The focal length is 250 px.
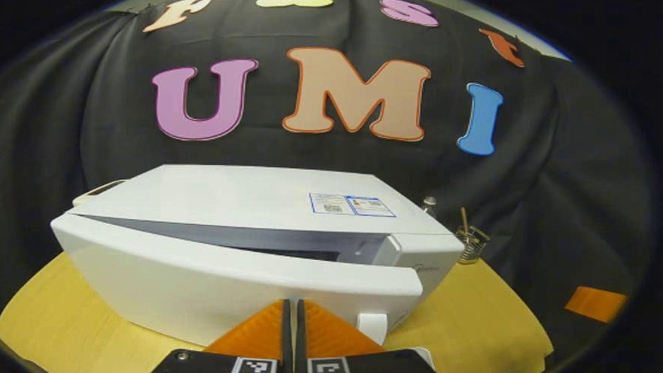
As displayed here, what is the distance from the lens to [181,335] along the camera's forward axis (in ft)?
0.601

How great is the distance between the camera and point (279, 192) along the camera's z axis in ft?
0.851

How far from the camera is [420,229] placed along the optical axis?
0.711 feet

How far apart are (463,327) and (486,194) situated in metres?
0.474

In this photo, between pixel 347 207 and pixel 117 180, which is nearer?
pixel 347 207

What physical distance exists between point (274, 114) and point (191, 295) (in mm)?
500

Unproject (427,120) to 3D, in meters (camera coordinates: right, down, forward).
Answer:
(0.258, -0.202, 0.581)

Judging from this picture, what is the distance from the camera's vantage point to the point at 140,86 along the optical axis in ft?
1.531

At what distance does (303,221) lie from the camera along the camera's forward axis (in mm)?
195

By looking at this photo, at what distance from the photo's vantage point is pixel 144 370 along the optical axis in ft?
0.457

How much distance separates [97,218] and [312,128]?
1.604ft

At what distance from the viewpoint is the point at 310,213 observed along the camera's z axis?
0.705ft

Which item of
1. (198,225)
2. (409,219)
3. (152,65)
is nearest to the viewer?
(198,225)

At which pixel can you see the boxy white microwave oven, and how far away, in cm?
[263, 243], 17.8 cm

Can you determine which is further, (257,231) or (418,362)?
(257,231)

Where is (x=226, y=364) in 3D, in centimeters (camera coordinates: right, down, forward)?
(-3.3, 6.9, 5.4)

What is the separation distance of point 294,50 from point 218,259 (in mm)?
562

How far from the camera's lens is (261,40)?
0.473 meters
